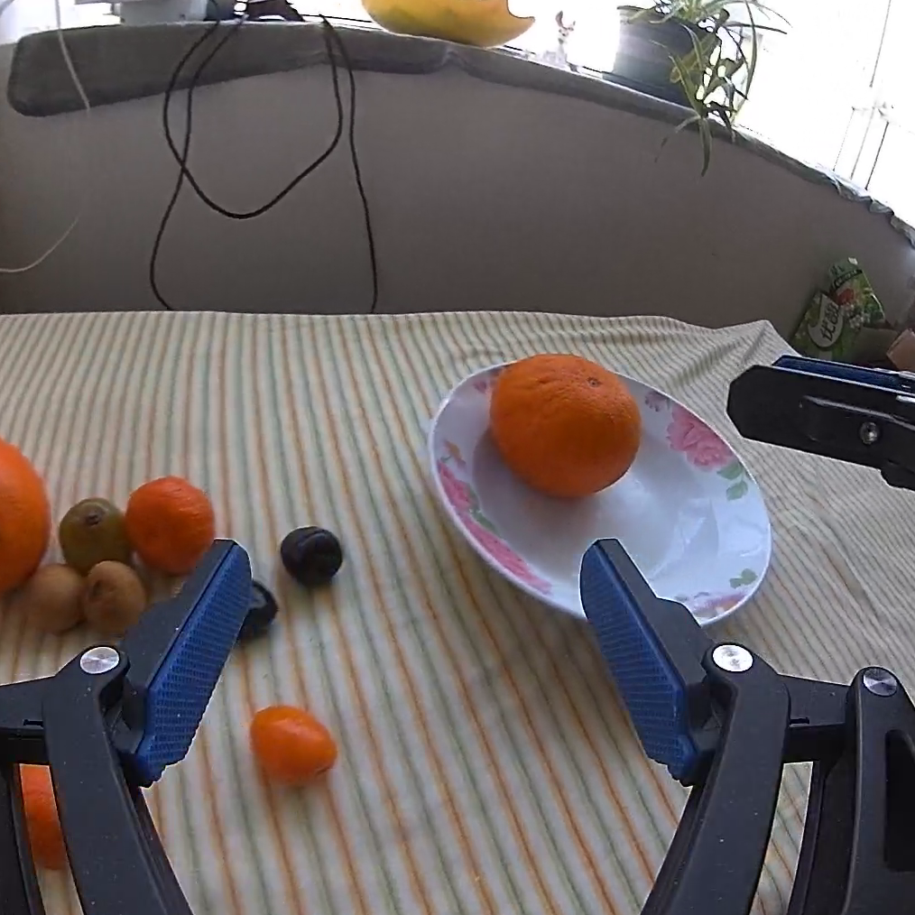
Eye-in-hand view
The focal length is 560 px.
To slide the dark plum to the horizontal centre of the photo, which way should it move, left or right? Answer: right
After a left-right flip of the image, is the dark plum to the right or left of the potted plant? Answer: right
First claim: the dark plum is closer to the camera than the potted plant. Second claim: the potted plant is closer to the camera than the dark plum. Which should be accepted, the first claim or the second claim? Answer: the first claim
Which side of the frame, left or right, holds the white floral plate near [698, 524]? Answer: right
